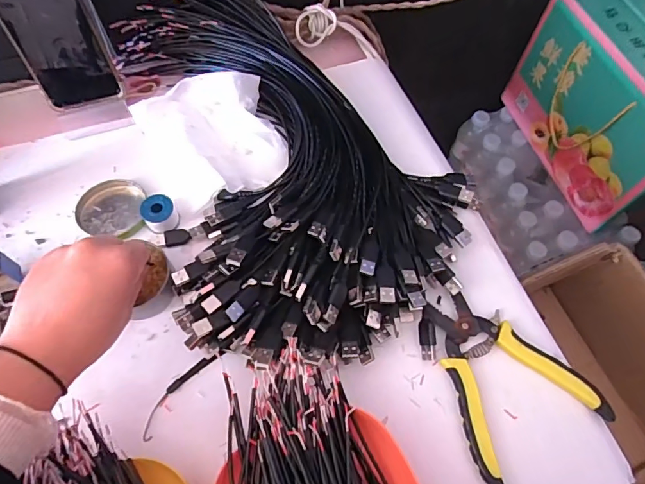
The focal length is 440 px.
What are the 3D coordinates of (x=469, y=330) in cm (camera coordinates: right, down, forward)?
(12.3, 7.5, 37.2)

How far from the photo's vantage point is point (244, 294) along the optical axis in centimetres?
36.1

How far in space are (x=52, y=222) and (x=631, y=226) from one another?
0.844 metres

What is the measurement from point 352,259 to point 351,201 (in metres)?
0.057

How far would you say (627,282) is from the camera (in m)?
0.559

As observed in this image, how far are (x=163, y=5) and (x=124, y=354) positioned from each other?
1.215 ft

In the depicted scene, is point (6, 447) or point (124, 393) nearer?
point (6, 447)

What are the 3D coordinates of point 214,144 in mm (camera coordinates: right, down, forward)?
(-111, -100, 454)

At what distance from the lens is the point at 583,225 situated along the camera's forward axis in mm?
750

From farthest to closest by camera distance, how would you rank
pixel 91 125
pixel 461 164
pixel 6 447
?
pixel 461 164
pixel 91 125
pixel 6 447

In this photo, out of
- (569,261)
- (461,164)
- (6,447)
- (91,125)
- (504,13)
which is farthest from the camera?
(461,164)

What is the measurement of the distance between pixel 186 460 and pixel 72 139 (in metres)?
0.350

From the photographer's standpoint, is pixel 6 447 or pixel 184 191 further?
pixel 184 191

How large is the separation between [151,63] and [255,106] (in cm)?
14.9

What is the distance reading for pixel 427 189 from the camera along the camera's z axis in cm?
42.9

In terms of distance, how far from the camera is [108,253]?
0.298m

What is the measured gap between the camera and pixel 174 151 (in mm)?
446

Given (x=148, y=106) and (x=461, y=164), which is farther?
(x=461, y=164)

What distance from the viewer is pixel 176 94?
0.468 meters

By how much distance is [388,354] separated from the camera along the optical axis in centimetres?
37.1

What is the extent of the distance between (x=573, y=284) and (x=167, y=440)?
0.585 metres

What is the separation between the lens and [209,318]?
352 mm

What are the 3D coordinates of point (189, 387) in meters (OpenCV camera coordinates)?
(-0.107, 0.117, 0.357)
